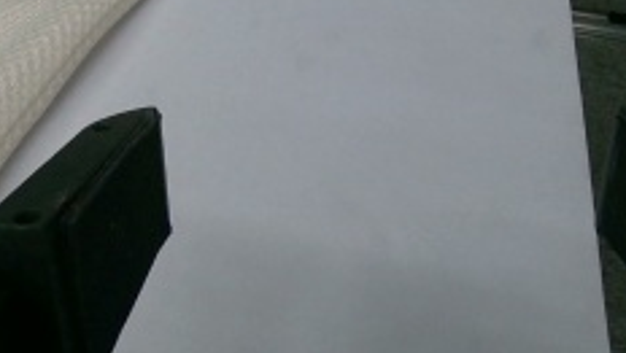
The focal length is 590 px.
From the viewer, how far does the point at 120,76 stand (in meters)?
0.217

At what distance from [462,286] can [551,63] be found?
10.0 centimetres

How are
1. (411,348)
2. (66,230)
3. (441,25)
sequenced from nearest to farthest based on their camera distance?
(66,230), (411,348), (441,25)

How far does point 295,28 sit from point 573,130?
0.110 meters

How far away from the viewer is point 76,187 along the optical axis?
0.243ft

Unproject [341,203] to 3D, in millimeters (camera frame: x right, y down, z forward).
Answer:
(9, 8, 181)

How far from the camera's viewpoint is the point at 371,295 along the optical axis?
16.3cm

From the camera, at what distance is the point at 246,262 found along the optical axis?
0.558 ft

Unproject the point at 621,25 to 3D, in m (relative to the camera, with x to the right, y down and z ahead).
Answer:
(0.615, -0.299, 1.120)

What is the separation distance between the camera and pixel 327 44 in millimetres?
223

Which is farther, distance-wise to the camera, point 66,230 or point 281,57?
point 281,57

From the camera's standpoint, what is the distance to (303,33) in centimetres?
22.7

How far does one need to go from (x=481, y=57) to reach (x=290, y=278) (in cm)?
11.2

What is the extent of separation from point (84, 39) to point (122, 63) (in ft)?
0.073

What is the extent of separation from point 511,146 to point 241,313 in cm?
10.0

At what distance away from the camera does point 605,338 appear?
6.01 inches

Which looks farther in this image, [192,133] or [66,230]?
[192,133]

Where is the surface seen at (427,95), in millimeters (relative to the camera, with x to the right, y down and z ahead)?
(41, -29, 205)

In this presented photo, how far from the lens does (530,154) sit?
7.39 inches

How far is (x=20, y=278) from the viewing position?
0.068 m

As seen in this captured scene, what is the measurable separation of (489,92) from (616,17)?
1.103m

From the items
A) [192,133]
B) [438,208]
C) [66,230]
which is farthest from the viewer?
[192,133]

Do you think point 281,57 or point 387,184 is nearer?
point 387,184
